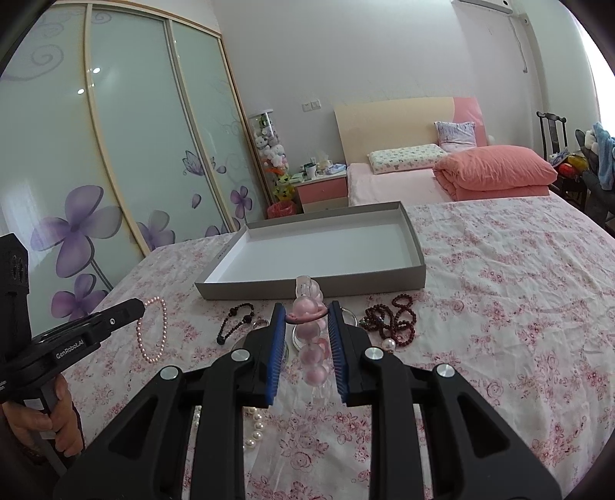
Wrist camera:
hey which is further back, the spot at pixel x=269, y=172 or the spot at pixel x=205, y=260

the spot at pixel x=269, y=172

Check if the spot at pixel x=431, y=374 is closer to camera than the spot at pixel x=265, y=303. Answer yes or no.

yes

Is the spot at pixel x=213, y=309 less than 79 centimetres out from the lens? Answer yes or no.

yes

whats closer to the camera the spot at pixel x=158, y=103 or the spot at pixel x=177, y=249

the spot at pixel x=177, y=249

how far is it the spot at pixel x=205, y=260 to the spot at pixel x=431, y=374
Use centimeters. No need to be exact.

roughly 50 centimetres

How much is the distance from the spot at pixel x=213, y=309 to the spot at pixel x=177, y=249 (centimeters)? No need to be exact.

roughly 37 centimetres

